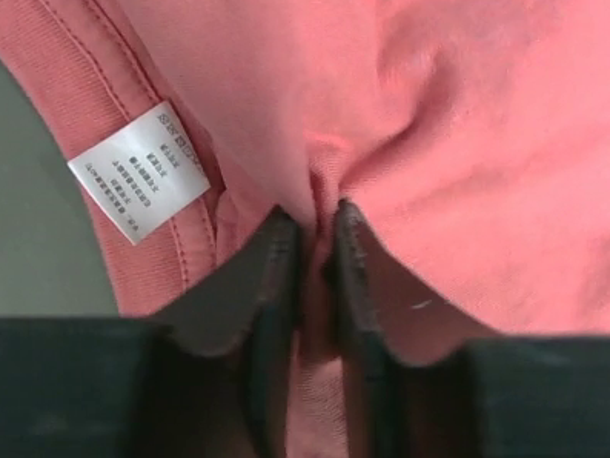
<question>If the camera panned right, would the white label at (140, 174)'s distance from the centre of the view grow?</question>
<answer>yes</answer>
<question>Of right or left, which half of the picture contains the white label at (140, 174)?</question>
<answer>left</answer>
